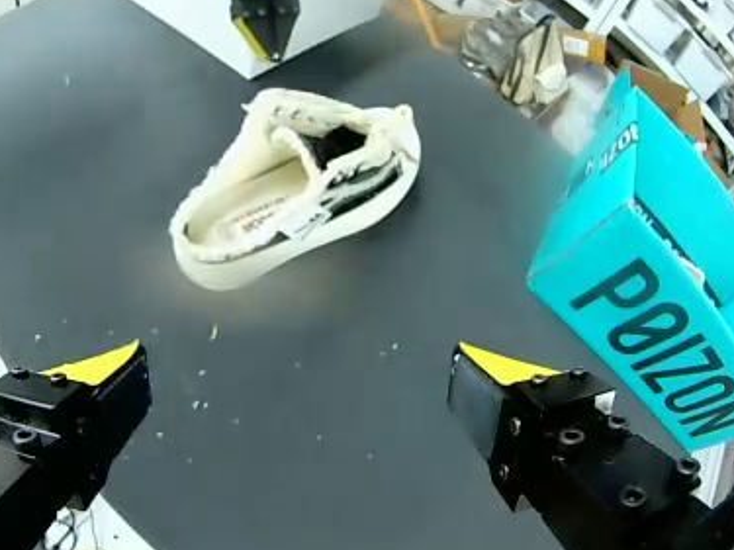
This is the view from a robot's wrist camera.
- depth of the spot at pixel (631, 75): 1.32 metres
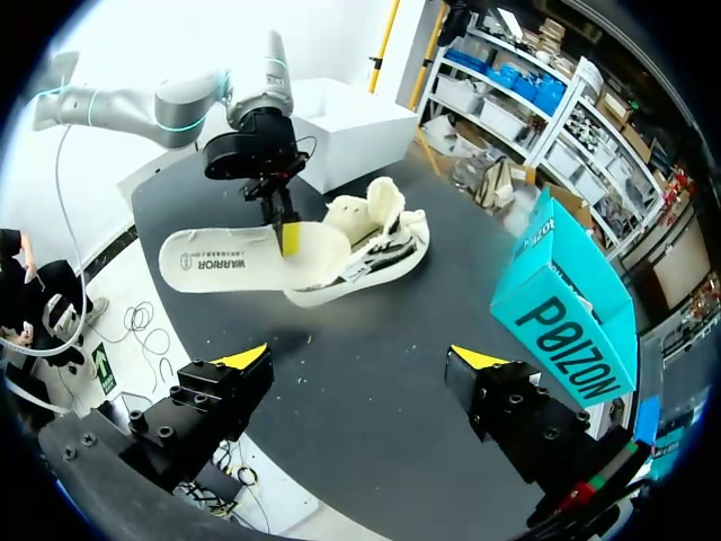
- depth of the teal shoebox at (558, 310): 0.27 metres
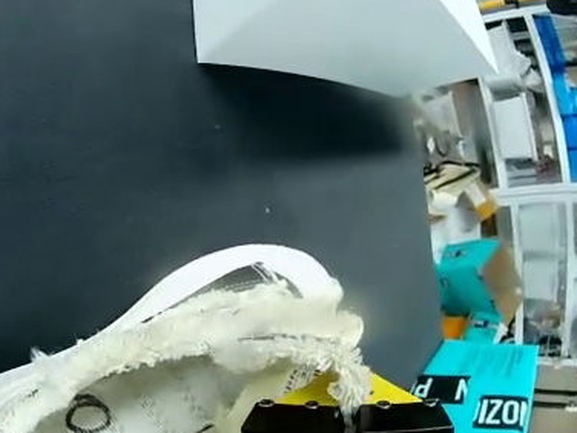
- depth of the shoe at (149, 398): 0.13 metres
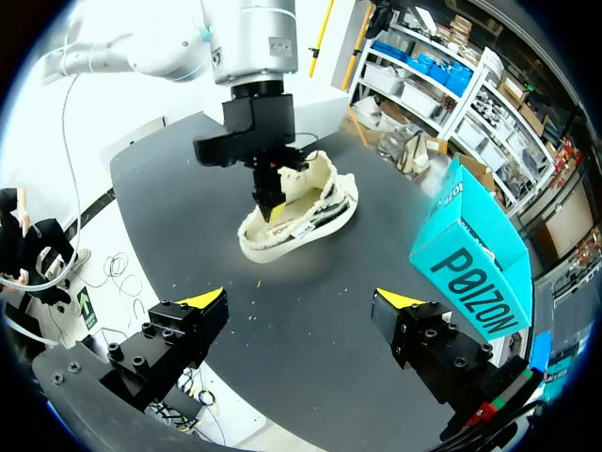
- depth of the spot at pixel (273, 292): 0.30 metres
